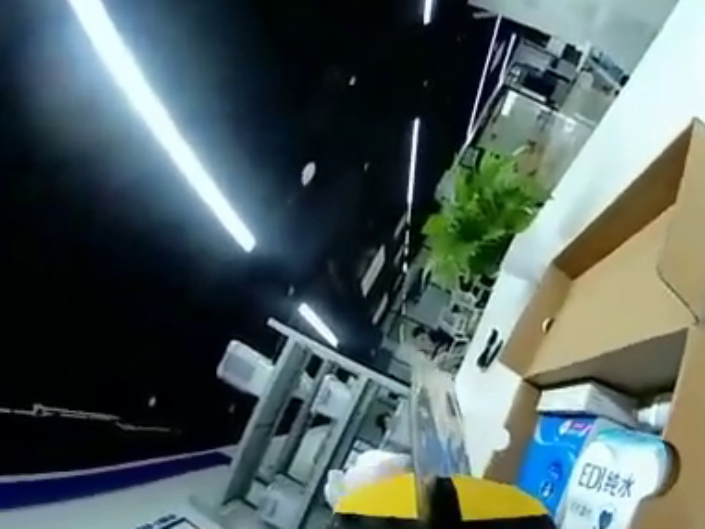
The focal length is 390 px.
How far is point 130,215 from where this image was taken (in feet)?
6.912

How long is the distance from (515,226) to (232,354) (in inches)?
93.97

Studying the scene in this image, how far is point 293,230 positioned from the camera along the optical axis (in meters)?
3.793

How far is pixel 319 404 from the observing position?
2628mm

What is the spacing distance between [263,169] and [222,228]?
0.597 meters

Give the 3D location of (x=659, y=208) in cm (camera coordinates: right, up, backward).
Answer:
(26.4, 5.7, -26.1)

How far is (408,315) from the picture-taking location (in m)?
5.710

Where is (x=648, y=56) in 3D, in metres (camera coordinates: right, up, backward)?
(0.688, 0.550, -0.653)

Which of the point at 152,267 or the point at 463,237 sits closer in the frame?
the point at 463,237

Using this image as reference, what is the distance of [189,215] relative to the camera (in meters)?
2.578

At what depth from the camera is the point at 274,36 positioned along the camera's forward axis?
2.362 meters

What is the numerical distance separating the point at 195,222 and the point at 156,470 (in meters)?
1.851

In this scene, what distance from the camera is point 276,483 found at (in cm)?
246.4

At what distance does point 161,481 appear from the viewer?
7.341ft

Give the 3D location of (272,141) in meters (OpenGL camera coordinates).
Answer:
(-0.658, 0.978, -2.968)

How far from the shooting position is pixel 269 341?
4.036 metres

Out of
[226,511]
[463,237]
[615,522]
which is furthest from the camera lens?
[226,511]

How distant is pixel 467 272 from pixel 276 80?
238.6 cm

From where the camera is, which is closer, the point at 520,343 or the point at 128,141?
the point at 520,343

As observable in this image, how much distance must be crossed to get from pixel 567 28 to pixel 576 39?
0.212 meters

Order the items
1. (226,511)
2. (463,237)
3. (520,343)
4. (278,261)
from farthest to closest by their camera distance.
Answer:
1. (278,261)
2. (226,511)
3. (463,237)
4. (520,343)

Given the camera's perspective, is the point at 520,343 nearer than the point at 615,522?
No

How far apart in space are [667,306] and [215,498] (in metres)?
2.955
